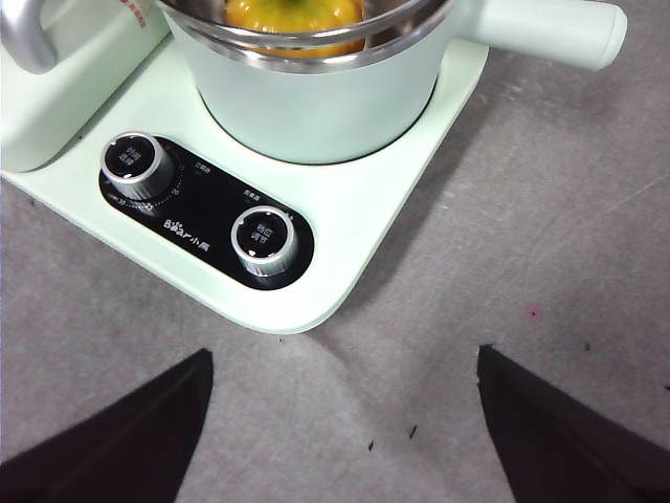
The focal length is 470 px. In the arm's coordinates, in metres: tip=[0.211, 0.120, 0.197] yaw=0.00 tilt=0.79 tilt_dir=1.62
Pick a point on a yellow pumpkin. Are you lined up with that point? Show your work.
Yellow pumpkin: pixel (270, 16)
Where the gripper would land if lowered straight down: (356, 418)
Gap right in the picture ≈ -0.044 m
Gap up in the picture ≈ 0.195 m
Picture right, in the arm's axes = (cos(yaw), sin(yaw)) = (cos(0.00), sin(0.00)) = (1.000, 0.000)
Picture up, in the arm's axes = (-sin(yaw), cos(yaw)) = (0.000, 1.000)
Move = gap right × picture right + gap up × picture up = -0.044 × (1.000, 0.000) + 0.195 × (0.000, 1.000) = (-0.044, 0.195) m
Goal = tip + move = (0.211, 0.120) + (-0.044, 0.195) = (0.167, 0.315) m
Length of the move = √((-0.044)² + 0.195²) = 0.200 m
Lined up (within 0.02 m)? 0.200 ≥ 0.02, so no
